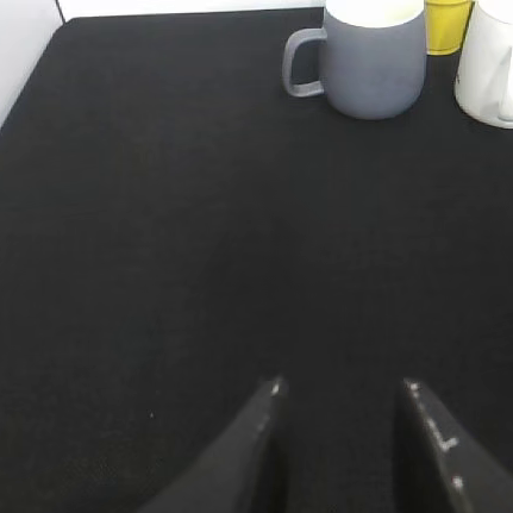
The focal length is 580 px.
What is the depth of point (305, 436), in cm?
30.1
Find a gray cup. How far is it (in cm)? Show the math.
Position in the image: (370, 64)
Edge pixels: (284, 57), (425, 62)
Apparent size = √((425 - 284)² + (62 - 57)²) = 141 px
Physical size ≈ 11.4 cm
Depth = focal length × physical size / apparent size = 580 × 11.4 / 141 = 46.9 cm
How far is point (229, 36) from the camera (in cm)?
58.6
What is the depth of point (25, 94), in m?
0.521
